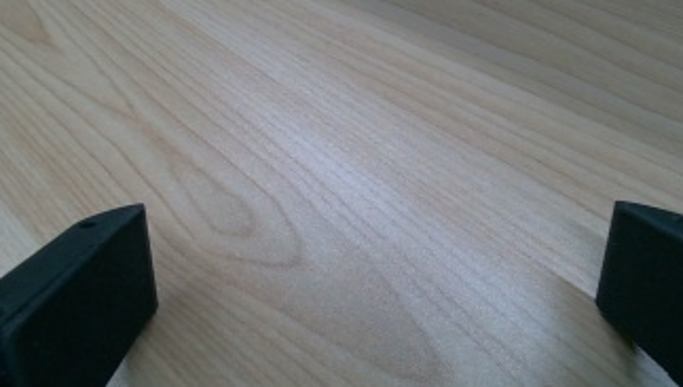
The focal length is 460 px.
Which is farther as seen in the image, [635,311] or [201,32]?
[201,32]

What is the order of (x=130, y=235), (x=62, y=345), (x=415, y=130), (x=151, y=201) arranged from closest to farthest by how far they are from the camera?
(x=62, y=345) < (x=130, y=235) < (x=151, y=201) < (x=415, y=130)

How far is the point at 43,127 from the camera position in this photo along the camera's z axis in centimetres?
17.5

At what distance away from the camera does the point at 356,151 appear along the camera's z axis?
0.172 m

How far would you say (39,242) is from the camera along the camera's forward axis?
145 mm

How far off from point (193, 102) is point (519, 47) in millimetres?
149

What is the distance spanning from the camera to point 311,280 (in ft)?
0.461

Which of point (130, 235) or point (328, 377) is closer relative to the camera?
point (130, 235)

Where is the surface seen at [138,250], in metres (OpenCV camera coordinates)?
(-0.040, 0.011, 0.090)

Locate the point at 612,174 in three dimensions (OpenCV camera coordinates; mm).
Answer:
(99, -7, 169)

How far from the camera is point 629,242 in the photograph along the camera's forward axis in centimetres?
9.5

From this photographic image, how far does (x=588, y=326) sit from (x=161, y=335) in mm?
121

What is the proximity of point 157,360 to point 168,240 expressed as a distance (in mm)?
40

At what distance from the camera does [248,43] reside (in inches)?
8.23

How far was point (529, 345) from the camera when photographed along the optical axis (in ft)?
0.428

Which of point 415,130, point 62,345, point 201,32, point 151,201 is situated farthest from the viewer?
point 201,32

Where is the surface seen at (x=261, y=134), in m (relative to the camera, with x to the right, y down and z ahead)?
(-0.031, -0.023, 0.176)

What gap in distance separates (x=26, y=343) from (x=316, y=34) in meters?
0.184

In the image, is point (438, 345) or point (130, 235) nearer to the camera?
point (130, 235)

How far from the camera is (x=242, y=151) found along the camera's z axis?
0.170 m

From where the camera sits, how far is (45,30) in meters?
0.212

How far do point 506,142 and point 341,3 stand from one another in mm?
113
